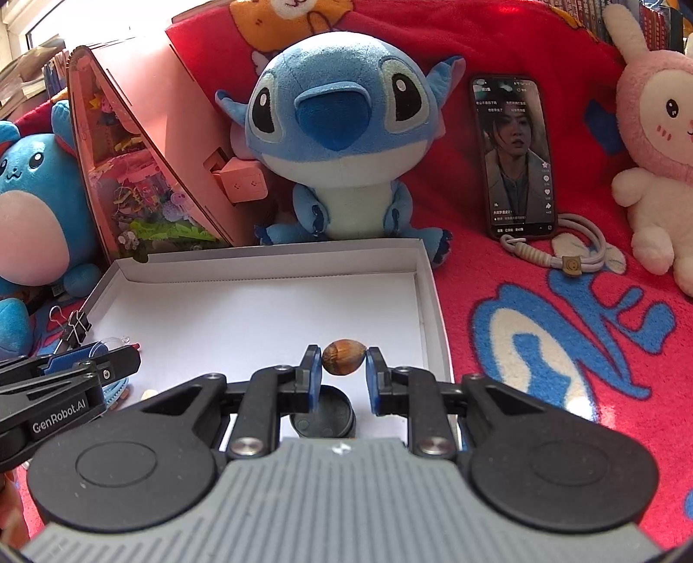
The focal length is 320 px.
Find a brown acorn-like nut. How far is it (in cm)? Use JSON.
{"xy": [343, 357], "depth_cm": 14.3}
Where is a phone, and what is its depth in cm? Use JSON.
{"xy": [516, 161], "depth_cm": 26.4}
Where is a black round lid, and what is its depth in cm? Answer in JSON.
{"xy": [322, 418], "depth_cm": 16.0}
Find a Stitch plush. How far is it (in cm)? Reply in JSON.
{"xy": [337, 142], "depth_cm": 19.3}
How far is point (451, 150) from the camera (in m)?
0.283
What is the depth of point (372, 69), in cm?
17.2
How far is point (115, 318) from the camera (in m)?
0.252
